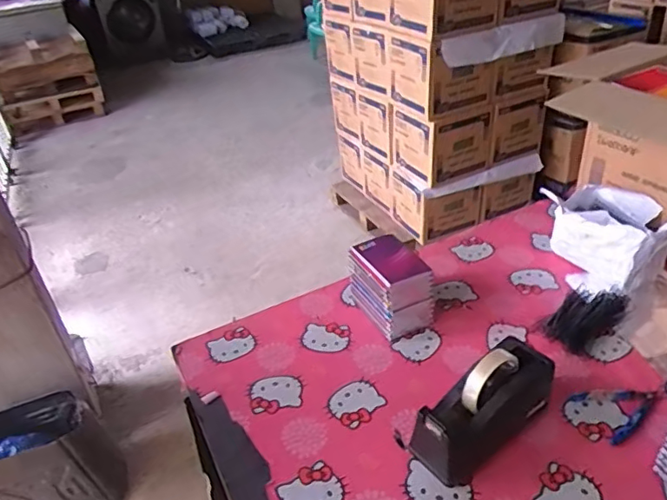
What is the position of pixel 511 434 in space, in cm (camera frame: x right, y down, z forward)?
(24.5, 25.4, 74.9)

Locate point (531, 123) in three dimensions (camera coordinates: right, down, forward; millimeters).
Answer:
(897, -571, 2461)

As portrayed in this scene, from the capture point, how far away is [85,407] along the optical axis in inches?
65.42

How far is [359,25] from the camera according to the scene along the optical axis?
8.384 ft

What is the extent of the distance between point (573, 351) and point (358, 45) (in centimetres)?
203.1

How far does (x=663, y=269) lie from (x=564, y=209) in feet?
0.652

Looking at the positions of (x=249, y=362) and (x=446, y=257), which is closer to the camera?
(x=249, y=362)

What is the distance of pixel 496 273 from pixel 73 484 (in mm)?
1335

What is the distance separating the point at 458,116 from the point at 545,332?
5.167 ft

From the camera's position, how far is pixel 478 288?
102.2 cm

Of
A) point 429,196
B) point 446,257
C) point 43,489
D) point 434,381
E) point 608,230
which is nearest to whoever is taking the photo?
point 434,381

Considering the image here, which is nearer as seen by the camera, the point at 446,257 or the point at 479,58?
the point at 446,257

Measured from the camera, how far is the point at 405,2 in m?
2.153

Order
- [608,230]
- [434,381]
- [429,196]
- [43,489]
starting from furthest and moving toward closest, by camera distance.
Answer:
[429,196] > [43,489] > [608,230] > [434,381]

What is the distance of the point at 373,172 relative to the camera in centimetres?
287.2

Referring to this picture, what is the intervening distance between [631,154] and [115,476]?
5.216 ft

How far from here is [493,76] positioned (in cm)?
225.7

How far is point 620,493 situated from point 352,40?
238.7cm

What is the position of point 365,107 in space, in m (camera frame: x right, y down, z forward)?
(0.157, -0.708, 2.699)

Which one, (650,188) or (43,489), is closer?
(650,188)

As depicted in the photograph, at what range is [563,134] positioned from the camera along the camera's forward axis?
2.553 metres

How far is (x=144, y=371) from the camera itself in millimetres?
2285

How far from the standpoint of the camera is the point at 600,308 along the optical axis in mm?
917
